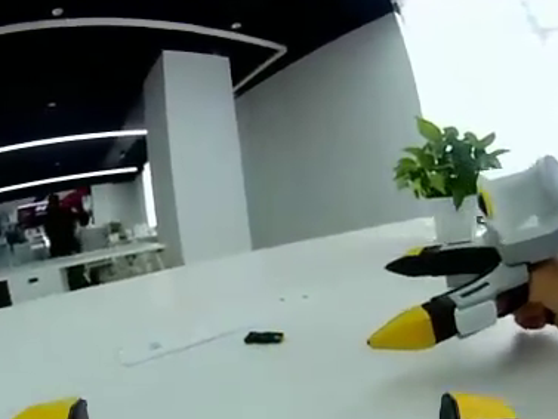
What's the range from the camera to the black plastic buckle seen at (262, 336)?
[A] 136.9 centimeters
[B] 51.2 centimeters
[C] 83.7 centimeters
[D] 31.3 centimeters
D
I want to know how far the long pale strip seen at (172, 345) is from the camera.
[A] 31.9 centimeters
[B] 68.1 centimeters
A
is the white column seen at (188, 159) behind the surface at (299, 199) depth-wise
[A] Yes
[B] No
B
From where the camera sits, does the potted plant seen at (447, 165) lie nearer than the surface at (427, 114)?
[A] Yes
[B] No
A
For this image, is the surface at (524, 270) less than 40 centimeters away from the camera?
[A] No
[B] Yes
B
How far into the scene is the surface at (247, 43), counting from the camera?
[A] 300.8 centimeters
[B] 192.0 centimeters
A
